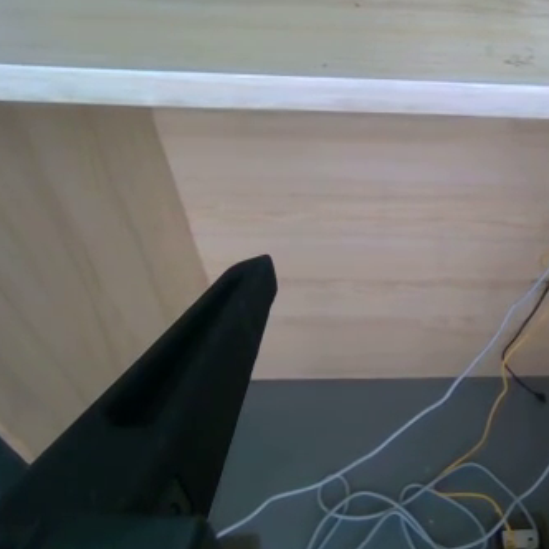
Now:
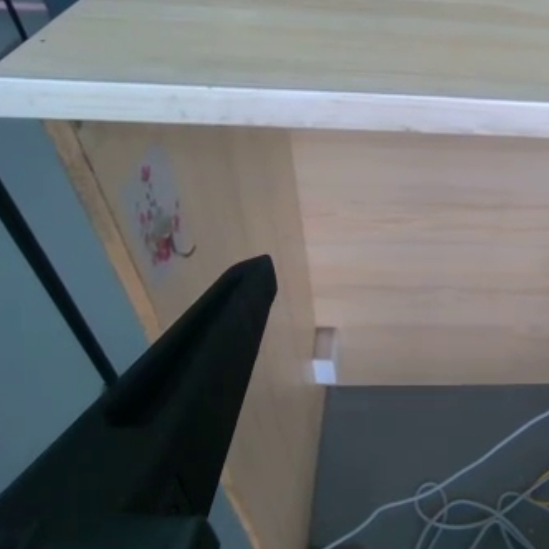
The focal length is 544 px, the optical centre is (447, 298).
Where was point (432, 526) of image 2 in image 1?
[331, 517]
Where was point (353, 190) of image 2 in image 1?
[228, 182]
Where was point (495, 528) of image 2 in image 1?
[394, 519]
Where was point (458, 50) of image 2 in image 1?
[43, 20]
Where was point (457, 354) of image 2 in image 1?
[367, 347]
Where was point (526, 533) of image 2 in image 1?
[425, 523]
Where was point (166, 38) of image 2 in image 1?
out of view
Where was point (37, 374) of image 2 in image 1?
out of view
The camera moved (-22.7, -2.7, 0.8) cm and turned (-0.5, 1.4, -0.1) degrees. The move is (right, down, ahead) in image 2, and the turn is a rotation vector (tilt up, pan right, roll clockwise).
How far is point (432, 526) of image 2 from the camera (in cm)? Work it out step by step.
In image 1: (331, 517)
Lens distortion: small
Without the rotation = (331, 517) rotated by (0.5, -1.4, 0.1) degrees = (317, 512)
Shift in x = 317 - 432 = -115 px
Pixels from centre = 317 - 447 = -130 px
Depth = (focal length * move right - pixels from centre * move ahead) / shift = (544 * (-22.7) - (-130) * 0.8) / (-115) = (-12348.8 - (-104)) / (-115) = -12244.8 / (-115) = 106.5 cm
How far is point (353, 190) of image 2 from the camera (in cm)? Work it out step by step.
In image 1: (228, 182)
Lens distortion: small
Without the rotation = (228, 182) rotated by (0.5, -1.4, 0.1) degrees = (212, 175)
Shift in x = 212 - 353 = -141 px
Pixels from centre = 212 - 447 = -235 px
Depth = (focal length * move right - pixels from centre * move ahead) / shift = (544 * (-22.7) - (-235) * 0.8) / (-141) = (-12348.8 - (-188)) / (-141) = -12160.8 / (-141) = 86.2 cm
